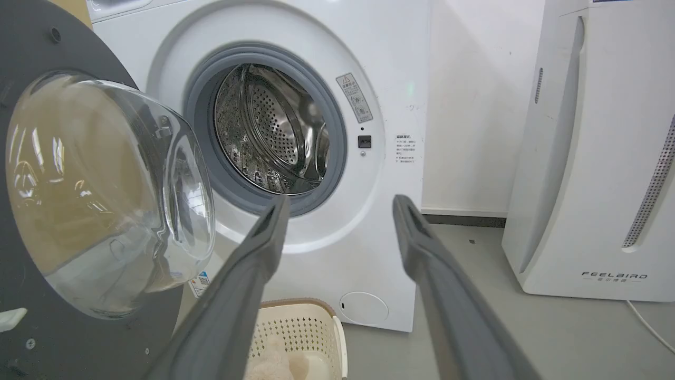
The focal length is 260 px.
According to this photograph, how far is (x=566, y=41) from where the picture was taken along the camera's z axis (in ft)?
1.583

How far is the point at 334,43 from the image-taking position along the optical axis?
390 millimetres

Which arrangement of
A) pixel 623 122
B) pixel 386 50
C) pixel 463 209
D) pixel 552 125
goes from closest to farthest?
pixel 386 50, pixel 623 122, pixel 552 125, pixel 463 209

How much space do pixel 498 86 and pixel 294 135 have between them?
651 mm

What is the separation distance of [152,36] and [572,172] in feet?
2.765

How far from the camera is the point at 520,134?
2.662ft

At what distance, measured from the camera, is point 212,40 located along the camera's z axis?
1.441 ft

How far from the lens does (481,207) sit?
0.947m

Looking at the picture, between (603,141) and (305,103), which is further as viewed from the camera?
(305,103)

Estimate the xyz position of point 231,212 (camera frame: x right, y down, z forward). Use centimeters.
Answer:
(-24.0, 5.9, 58.9)

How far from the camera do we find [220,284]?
0.232ft

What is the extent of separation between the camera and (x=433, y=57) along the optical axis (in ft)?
2.580

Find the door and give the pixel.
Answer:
(78,184)

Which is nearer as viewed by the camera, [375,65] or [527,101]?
[375,65]

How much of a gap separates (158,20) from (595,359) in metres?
1.090

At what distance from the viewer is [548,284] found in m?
0.656

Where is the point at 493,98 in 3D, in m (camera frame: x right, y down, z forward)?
(0.483, -0.269, 0.791)

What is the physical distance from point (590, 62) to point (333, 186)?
0.507 meters
